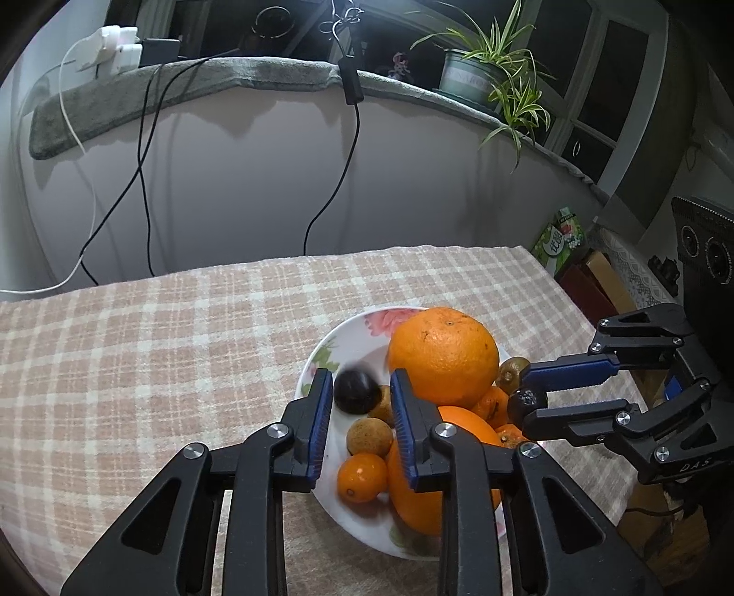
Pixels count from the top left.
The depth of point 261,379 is 0.182 meters.
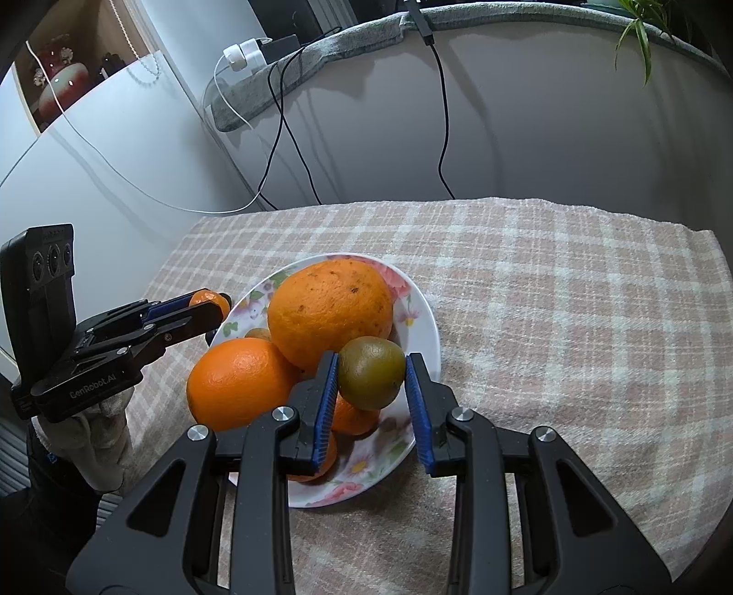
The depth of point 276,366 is 0.147 meters.
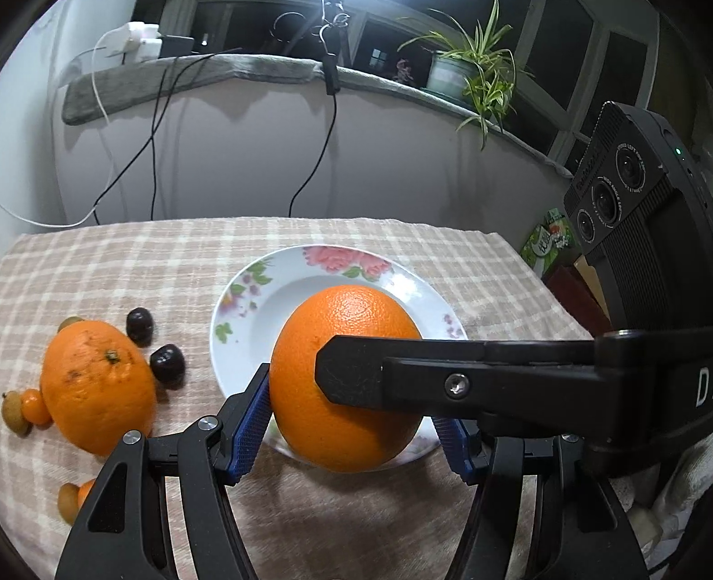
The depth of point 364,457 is 0.079 meters.
